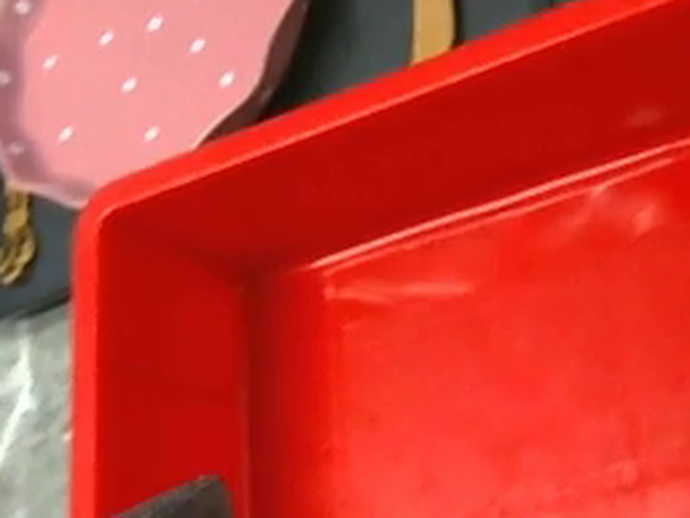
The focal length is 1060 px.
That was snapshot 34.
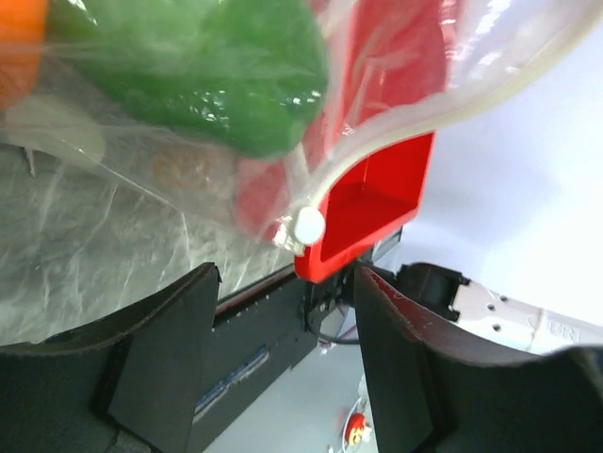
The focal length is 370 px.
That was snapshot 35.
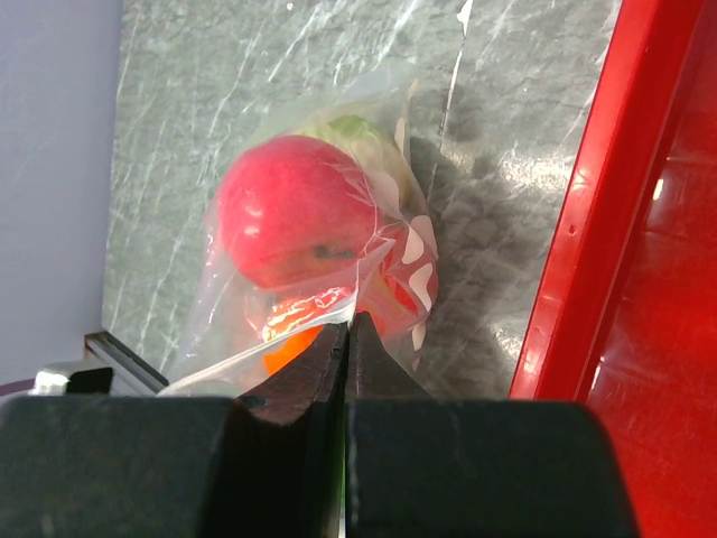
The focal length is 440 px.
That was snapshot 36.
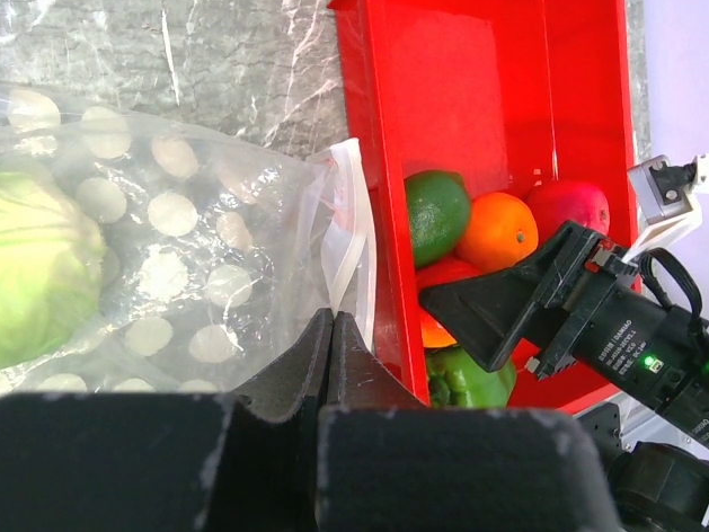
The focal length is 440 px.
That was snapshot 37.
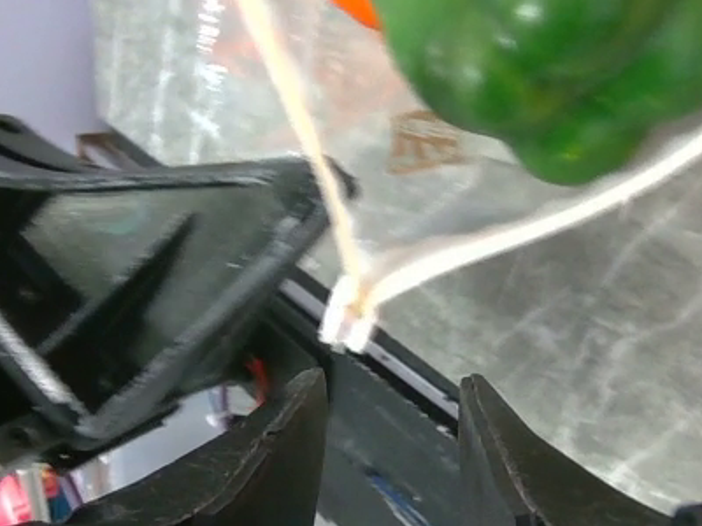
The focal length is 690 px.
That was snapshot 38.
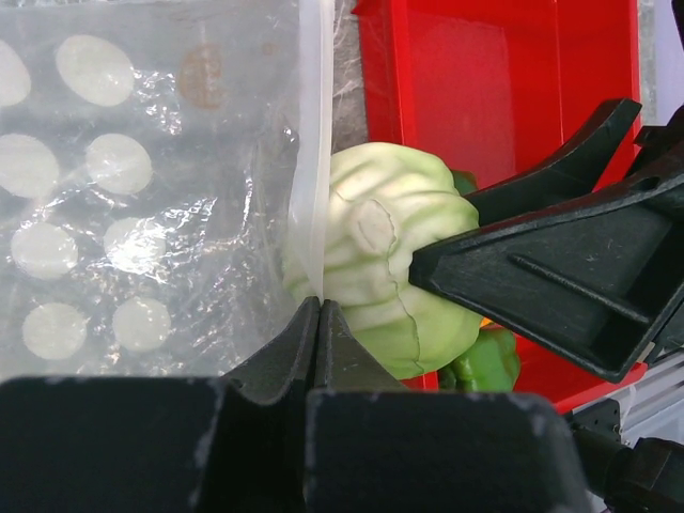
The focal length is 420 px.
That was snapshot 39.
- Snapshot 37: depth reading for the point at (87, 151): 10.7 inches
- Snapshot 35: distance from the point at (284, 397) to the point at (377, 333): 15.1 inches
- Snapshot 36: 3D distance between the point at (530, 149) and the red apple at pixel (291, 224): 6.7 inches
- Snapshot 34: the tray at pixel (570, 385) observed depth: 14.8 inches
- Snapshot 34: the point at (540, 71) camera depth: 14.2 inches
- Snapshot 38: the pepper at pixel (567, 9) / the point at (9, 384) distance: 6.2 inches
